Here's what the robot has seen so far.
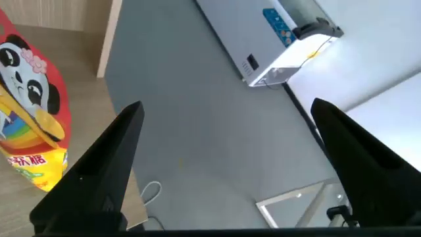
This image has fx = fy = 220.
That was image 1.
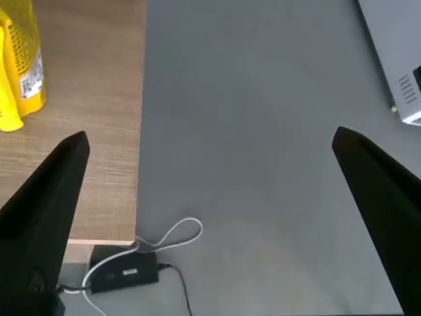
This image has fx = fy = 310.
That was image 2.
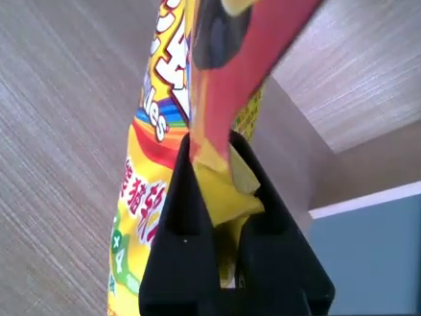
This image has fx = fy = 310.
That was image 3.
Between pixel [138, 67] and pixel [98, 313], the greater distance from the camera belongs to pixel [138, 67].
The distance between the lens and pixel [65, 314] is 9.2 inches.
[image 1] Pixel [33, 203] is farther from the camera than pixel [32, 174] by 1.8 inches.
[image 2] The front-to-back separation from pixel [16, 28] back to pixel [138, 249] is 33.1 inches.
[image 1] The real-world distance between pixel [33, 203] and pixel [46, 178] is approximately 2.8 inches.
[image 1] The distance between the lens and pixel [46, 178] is 11.8 inches.
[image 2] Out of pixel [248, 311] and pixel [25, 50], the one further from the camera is pixel [248, 311].
